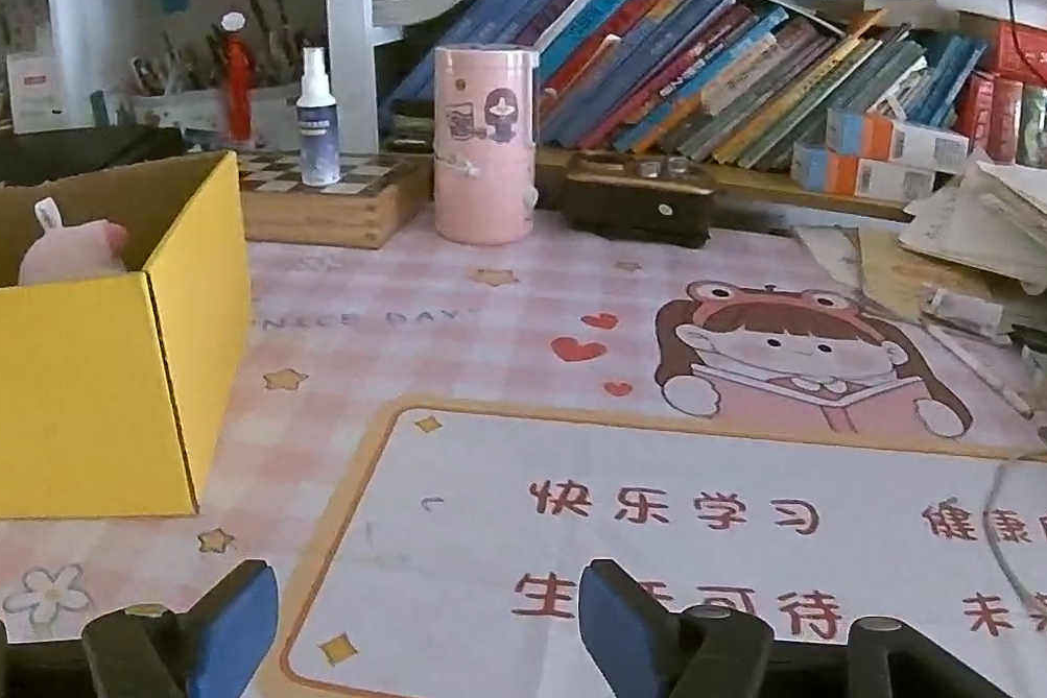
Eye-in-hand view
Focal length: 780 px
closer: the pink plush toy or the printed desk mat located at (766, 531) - The printed desk mat.
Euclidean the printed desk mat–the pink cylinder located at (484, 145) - 39 cm.
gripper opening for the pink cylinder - 8 cm.
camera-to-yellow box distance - 30 cm.
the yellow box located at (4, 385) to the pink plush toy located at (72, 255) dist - 11 cm.
